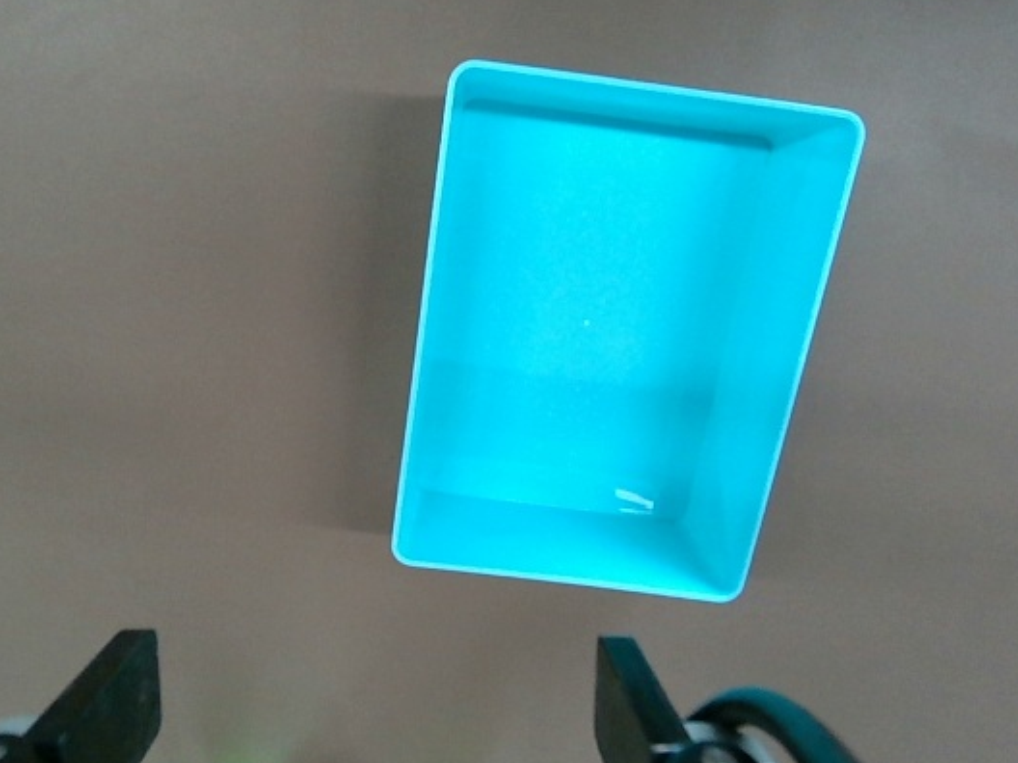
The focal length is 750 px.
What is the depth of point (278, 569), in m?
0.62
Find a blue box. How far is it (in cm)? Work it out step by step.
Pixel: (631, 241)
Endpoints: (421, 310), (804, 358)
Span in the image = √((804 - 421)² + (358 - 310)²) = 386 px
True span ≈ 26.1 cm
Depth = focal length × true span / span in the image = 750 × 26.1 / 386 = 50.7 cm
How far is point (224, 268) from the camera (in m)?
0.56
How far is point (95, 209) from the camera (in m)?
0.54
